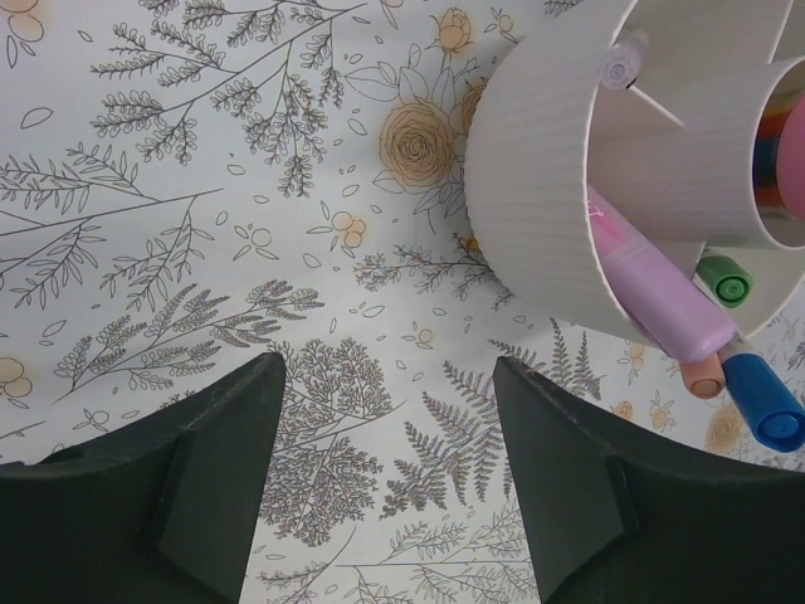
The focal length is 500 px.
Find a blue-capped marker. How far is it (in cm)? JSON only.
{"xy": [772, 414], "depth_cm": 14.4}
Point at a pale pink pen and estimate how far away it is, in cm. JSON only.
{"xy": [652, 290], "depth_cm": 16.7}
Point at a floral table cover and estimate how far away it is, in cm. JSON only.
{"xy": [230, 173], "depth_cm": 20.1}
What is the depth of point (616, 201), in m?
0.191
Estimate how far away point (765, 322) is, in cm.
20.7
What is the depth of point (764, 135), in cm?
15.0
